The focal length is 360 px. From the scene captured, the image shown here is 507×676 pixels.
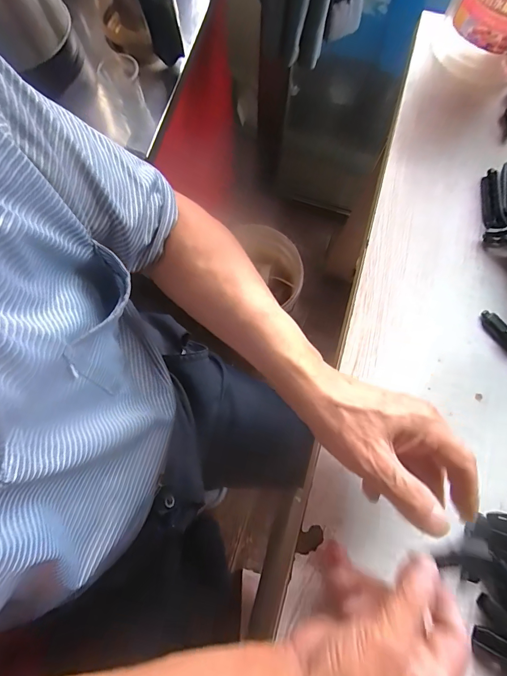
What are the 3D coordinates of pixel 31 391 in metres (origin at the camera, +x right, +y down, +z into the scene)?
(-0.129, 0.031, 0.210)

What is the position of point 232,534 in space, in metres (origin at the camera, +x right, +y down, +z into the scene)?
(-0.063, 0.576, 1.072)

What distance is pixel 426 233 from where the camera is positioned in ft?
1.264

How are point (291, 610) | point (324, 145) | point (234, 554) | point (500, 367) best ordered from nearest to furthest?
point (291, 610), point (500, 367), point (234, 554), point (324, 145)

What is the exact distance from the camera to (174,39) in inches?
18.09

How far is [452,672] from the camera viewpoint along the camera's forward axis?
0.229 metres

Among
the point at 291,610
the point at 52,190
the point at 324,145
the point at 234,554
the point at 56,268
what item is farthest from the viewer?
the point at 324,145

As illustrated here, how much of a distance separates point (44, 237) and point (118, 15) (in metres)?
0.477

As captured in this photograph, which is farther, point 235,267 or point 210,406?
point 210,406

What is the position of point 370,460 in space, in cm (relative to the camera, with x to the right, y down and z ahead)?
(7.5, 7.8, 23.0)

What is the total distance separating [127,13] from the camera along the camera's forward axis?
46.9 centimetres

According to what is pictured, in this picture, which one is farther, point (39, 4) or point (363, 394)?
point (39, 4)

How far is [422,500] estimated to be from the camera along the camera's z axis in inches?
9.08

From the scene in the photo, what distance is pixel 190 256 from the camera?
0.314 meters

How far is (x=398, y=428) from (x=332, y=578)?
133 millimetres

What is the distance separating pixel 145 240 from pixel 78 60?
43.7cm

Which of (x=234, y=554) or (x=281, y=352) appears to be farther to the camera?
(x=234, y=554)

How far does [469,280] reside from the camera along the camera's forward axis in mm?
372

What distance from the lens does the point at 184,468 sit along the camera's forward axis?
0.431 m

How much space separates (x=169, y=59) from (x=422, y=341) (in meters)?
0.516

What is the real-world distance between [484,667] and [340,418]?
0.260 m

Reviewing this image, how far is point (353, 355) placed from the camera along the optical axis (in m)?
0.357

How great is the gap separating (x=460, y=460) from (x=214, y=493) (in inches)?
33.06
